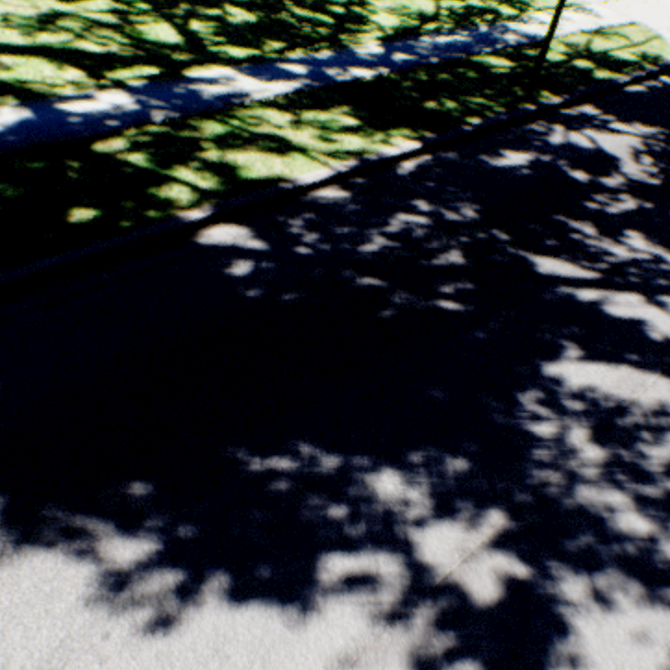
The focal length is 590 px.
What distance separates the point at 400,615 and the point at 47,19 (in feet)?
34.8

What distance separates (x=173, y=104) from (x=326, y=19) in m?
5.47

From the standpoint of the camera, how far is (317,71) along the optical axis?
404 inches

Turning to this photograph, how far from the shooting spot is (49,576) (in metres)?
3.50

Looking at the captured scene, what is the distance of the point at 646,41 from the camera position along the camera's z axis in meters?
14.7

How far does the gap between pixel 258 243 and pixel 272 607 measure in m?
4.06

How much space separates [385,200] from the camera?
7.66 meters

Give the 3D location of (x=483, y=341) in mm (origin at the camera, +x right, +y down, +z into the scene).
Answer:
(1456, 102, 5845)

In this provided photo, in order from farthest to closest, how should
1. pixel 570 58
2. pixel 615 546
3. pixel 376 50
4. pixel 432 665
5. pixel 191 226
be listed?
pixel 570 58
pixel 376 50
pixel 191 226
pixel 615 546
pixel 432 665

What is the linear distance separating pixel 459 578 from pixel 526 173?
659 cm

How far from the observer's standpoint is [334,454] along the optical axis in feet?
14.9

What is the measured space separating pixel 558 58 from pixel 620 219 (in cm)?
601

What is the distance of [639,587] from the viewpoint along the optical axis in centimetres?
401

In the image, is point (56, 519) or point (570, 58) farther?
point (570, 58)

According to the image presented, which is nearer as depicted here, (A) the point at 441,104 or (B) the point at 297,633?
(B) the point at 297,633

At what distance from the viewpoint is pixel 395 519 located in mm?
4161

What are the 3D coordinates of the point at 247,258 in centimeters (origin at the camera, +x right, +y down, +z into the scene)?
(-92, -75, 634)

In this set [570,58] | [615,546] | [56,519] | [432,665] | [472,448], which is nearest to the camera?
[432,665]

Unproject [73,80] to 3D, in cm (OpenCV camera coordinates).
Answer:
(-367, -347, 885)

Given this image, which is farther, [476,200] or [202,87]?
[202,87]

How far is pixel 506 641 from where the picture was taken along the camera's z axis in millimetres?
3579

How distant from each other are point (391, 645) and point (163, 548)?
1.60m

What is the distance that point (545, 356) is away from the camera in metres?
5.80
